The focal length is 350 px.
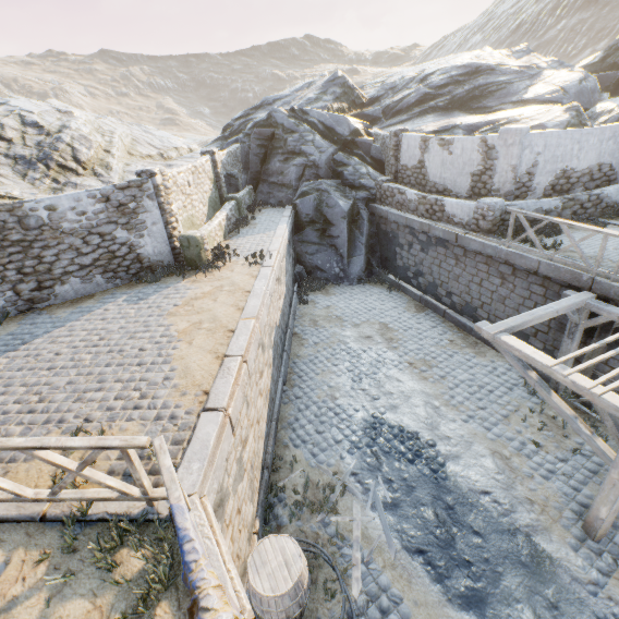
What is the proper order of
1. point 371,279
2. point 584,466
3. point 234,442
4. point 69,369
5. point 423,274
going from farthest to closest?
point 371,279 > point 423,274 > point 584,466 > point 69,369 > point 234,442

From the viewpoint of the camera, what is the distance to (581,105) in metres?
20.4

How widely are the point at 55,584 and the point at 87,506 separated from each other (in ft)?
2.53

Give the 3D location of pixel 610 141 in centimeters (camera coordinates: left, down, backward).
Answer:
(-1014, -569, -1169)

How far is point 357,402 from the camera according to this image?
1025cm

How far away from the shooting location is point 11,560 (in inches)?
162

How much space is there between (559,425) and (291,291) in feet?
33.3

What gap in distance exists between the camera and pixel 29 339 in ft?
28.0

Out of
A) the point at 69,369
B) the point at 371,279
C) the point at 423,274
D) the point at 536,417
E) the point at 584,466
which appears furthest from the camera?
the point at 371,279

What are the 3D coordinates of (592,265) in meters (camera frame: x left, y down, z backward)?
(-7.30, -1.16, -9.07)

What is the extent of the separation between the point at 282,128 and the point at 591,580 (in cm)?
1974

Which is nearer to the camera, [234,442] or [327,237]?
[234,442]

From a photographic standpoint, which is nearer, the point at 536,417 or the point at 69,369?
the point at 69,369

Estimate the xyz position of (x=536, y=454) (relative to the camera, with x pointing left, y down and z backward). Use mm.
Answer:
(-5304, 3381, -8334)

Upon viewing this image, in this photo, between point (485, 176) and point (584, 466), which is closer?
point (584, 466)

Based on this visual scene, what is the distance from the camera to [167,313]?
9.08 m

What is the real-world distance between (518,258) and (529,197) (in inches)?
123

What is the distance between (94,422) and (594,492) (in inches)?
390

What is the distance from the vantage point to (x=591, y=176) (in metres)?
12.1

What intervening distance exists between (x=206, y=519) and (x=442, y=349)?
9817 mm

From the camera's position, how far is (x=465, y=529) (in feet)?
23.2

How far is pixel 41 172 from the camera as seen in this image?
1398 cm

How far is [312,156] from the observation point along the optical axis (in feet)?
56.7
